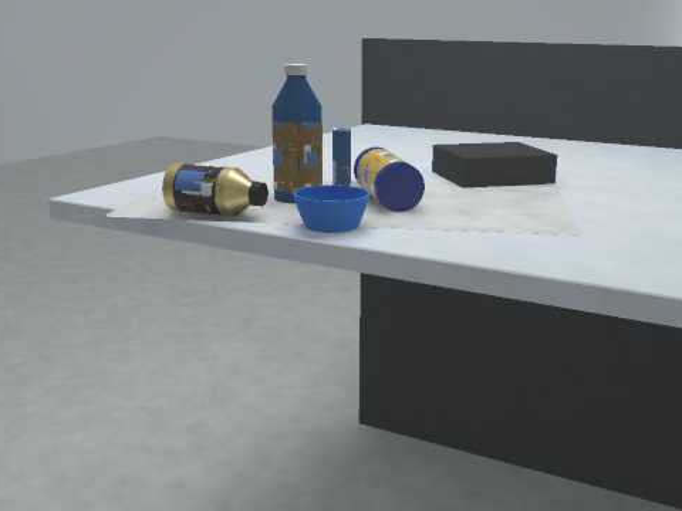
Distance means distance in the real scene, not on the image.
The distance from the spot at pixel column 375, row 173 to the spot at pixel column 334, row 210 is 14.1 cm.
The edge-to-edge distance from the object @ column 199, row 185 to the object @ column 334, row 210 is 4.7 cm.
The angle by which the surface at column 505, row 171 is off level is 90°.
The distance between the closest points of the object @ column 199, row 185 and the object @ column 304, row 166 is 6.2 cm.
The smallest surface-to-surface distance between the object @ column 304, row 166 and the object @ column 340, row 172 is 6.3 cm.
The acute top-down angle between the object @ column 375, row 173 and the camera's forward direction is 12°.
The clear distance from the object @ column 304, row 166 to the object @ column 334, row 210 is 7.8 cm.
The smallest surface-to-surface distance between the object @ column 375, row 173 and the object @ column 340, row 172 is 0.8 cm.
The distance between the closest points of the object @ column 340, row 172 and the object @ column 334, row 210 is 18.9 cm.
